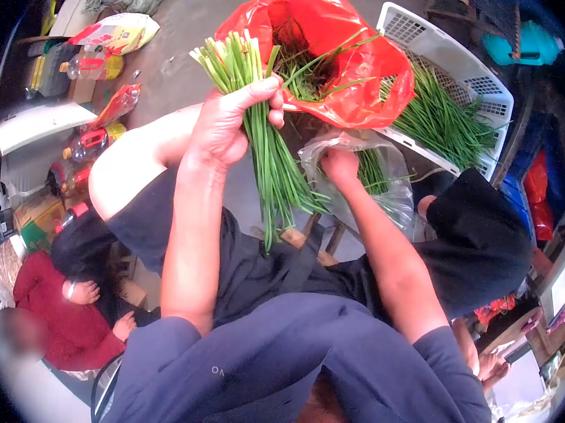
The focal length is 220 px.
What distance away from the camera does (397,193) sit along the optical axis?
1.658 feet

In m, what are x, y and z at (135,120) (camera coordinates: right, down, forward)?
(-0.524, -0.327, 0.591)

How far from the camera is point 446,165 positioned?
0.423 metres

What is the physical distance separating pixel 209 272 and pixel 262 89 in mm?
231

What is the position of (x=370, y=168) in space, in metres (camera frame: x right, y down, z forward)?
(0.231, -0.113, 0.531)

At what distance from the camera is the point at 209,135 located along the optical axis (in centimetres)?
19.5

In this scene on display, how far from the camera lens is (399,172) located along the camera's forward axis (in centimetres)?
48.9

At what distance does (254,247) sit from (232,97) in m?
0.241

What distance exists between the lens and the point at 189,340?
0.644 ft

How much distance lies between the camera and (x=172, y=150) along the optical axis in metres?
0.288

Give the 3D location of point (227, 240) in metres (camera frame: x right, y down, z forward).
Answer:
(-0.083, 0.044, 0.319)

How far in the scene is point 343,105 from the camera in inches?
12.67

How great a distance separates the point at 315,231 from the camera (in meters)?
0.431

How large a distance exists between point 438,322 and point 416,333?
0.033m

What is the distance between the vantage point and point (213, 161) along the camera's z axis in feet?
0.721
